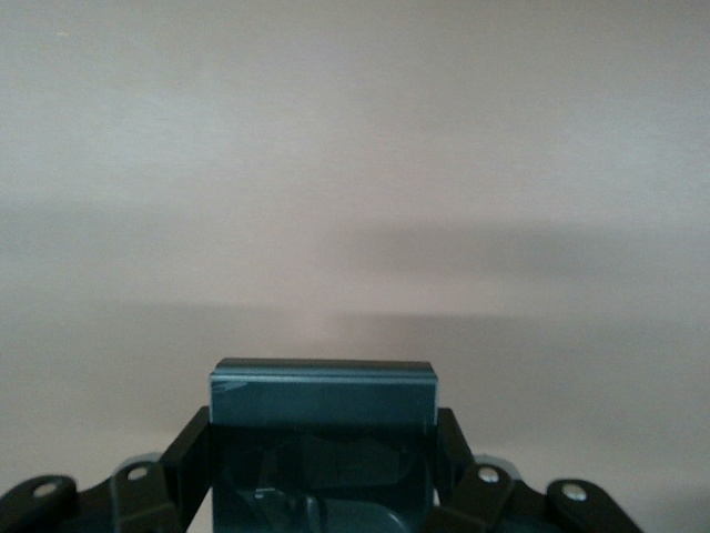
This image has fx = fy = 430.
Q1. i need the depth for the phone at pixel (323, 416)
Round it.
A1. Approximately 0.13 m.

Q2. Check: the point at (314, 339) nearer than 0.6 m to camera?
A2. Yes.

